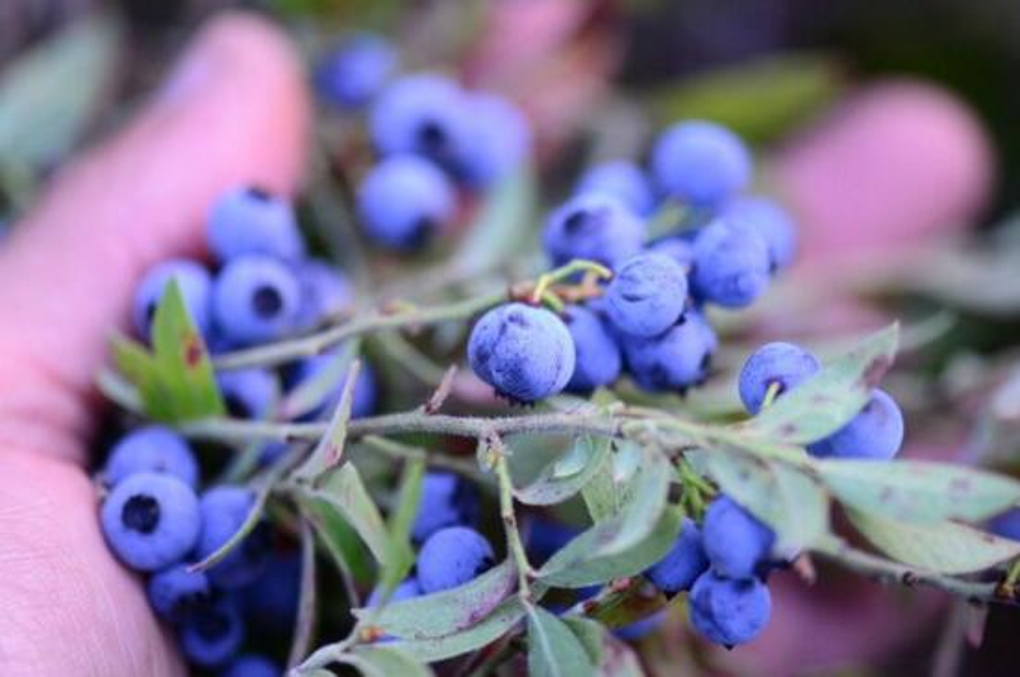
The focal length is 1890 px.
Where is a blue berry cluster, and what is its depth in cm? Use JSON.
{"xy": [643, 274], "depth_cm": 13.8}
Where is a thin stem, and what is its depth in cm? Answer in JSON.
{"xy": [352, 328], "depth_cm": 14.9}
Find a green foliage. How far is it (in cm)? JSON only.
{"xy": [171, 365], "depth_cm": 15.1}
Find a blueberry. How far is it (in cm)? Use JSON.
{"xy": [522, 352], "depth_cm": 13.3}
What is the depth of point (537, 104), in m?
0.226
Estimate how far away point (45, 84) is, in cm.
21.1
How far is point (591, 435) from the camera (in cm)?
12.9
